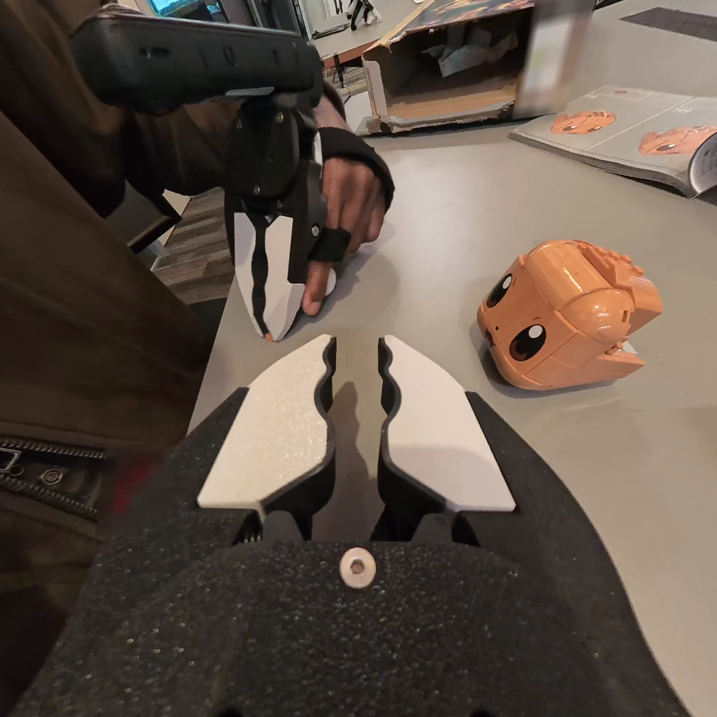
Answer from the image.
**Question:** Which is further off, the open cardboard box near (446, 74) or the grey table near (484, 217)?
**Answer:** The more distant is the open cardboard box.

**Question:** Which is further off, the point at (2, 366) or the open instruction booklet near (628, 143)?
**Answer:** The more distant is the open instruction booklet near (628, 143).

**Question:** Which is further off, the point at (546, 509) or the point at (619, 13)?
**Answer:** The more distant is the point at (619, 13).

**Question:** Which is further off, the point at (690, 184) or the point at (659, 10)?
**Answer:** The more distant is the point at (659, 10).

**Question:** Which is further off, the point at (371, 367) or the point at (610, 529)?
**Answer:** The more distant is the point at (371, 367).

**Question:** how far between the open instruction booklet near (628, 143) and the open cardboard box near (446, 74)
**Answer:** 36 cm or so.

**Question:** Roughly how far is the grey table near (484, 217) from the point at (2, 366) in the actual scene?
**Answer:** 34 cm or so.

